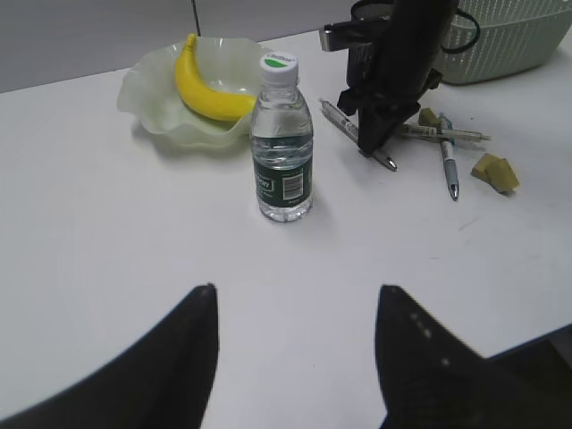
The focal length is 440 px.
In reality, the bottle at pixel (281, 125) is 5.5 centimetres wide.
From the viewpoint of this photo, the bottle at pixel (281, 125) is 36.9 centimetres away.
The dull yellow eraser at pixel (503, 179) is roughly 2.6 centimetres across.
The range from the camera to the banana at pixel (221, 106) is 53.6 centimetres.
